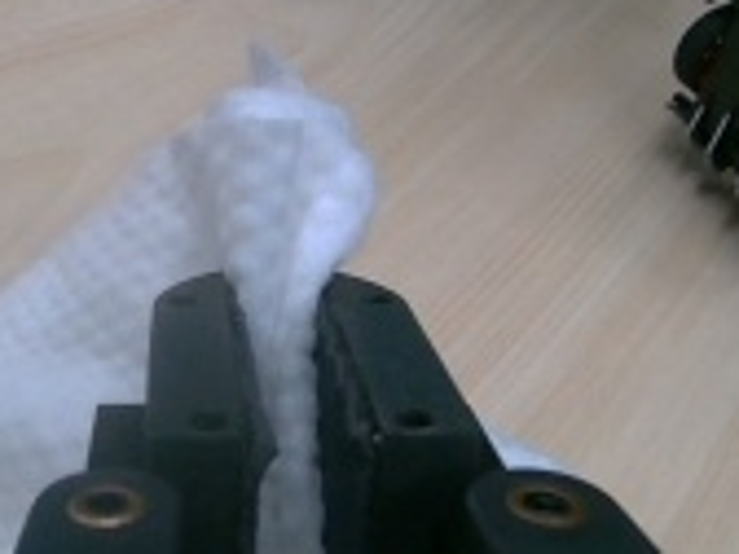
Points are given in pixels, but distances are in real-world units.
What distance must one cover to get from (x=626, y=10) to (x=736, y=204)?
77 mm

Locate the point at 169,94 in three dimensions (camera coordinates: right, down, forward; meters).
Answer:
(-0.045, -0.041, 0.209)

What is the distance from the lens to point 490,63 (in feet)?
0.848

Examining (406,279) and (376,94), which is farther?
(376,94)

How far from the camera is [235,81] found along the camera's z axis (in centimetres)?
21.9

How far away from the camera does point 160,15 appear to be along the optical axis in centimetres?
22.6

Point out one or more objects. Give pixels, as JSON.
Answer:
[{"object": "white wipe", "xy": [85, 362]}]

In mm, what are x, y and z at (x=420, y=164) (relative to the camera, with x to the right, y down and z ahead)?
(10, -25, 223)

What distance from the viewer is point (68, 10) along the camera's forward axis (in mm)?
216

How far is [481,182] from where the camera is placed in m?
0.226

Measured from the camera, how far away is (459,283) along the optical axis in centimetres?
20.2

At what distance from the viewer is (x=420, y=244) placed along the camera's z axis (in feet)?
0.675

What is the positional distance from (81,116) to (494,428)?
104 millimetres

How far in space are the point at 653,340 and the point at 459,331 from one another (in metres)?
0.044

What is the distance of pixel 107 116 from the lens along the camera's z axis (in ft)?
0.649

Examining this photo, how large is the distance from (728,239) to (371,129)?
0.287 feet
